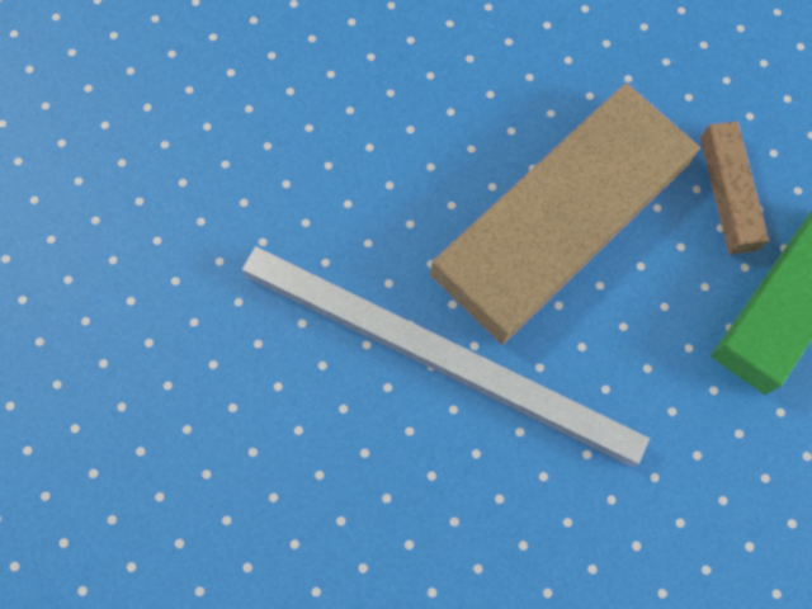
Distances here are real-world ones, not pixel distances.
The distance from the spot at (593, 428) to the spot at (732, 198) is 5.0 in.
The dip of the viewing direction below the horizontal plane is 73 degrees.
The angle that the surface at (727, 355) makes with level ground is 89 degrees.
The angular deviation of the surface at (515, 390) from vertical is 90 degrees.
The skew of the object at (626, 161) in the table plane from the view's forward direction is 41 degrees.
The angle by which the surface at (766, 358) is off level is 0 degrees.
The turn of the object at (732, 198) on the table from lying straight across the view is 82 degrees.
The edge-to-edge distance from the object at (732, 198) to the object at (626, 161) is 0.4 in.
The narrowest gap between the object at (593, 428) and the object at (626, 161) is 0.5 in.
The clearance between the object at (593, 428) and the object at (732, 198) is 3.9 in.
